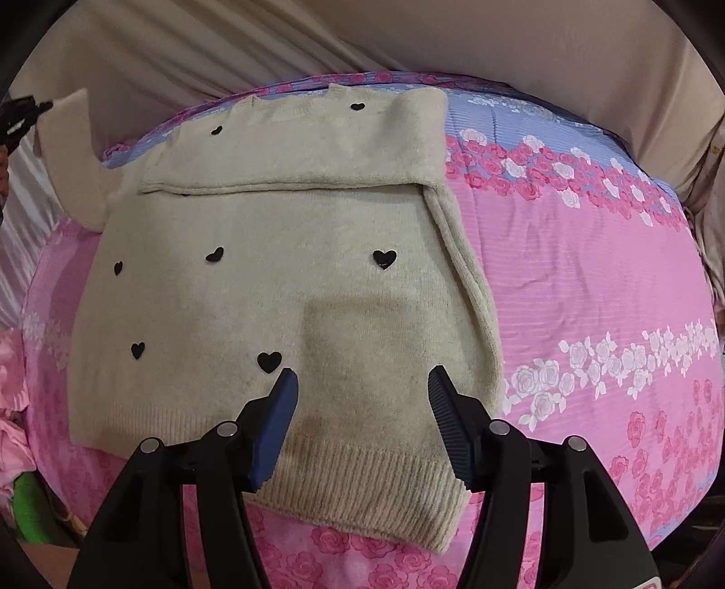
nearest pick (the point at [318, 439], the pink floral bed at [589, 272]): the point at [318, 439]
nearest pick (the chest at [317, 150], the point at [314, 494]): the point at [314, 494]
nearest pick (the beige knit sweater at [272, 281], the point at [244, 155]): the beige knit sweater at [272, 281]
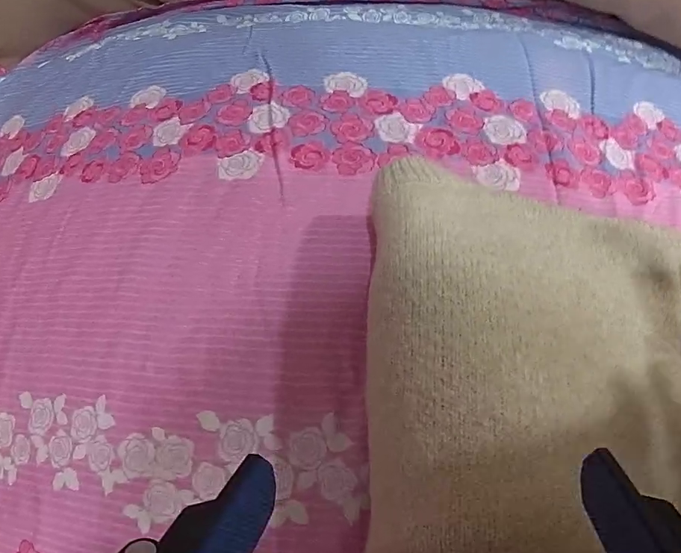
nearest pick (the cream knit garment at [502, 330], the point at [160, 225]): the cream knit garment at [502, 330]
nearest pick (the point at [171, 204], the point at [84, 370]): the point at [84, 370]
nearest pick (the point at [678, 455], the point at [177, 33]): the point at [678, 455]
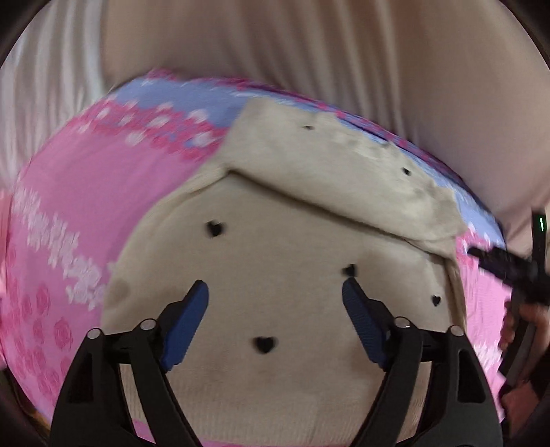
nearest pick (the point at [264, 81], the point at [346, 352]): the point at [346, 352]
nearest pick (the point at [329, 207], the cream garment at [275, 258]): the cream garment at [275, 258]
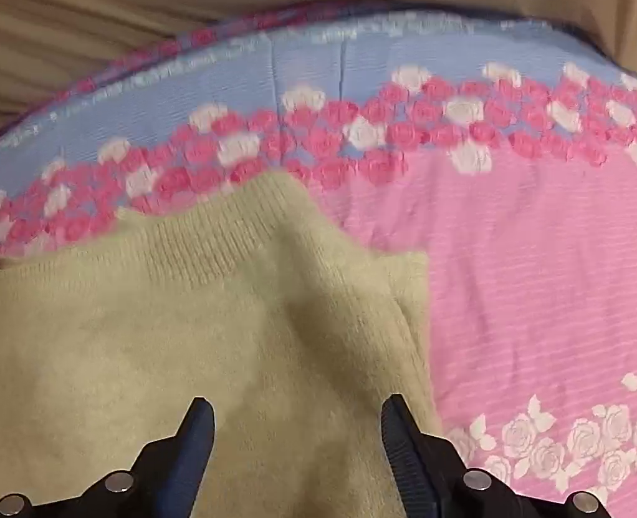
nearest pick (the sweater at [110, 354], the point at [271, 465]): the point at [271, 465]
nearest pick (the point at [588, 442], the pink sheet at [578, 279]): the point at [588, 442]
